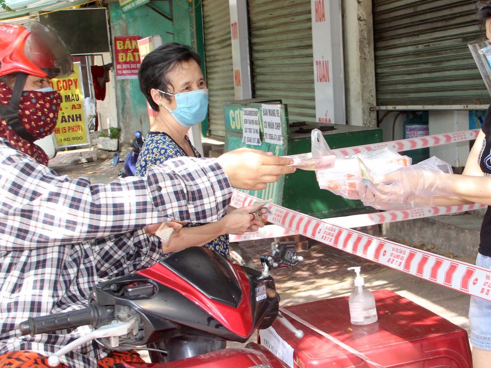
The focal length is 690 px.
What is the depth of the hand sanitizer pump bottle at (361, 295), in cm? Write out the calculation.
Endpoints: (357, 266), (364, 324)
True size ≈ 24.2 cm
Apparent size = √((364 - 357)² + (324 - 266)²) = 58 px
Distance = focal length × true size / apparent size = 690 × 24.2 / 58 = 287.9 cm
